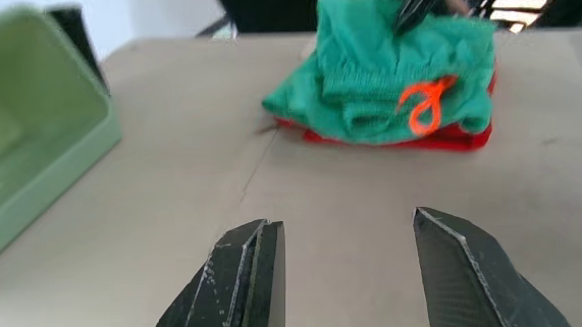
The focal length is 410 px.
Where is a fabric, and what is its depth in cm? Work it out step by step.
Pixel: (345, 91)
Edge pixels: (302, 64), (491, 76)
Apparent size = sqrt((491 - 302)^2 + (76 - 64)^2) = 189 px
Real size ≈ 18.1 cm
Depth = focal length * real size / apparent size = 410 * 18.1 / 189 = 39.3 cm
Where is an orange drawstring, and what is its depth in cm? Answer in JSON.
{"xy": [431, 91], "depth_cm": 36.2}
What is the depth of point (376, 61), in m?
0.38
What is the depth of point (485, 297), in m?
0.06
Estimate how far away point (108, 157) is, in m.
0.48
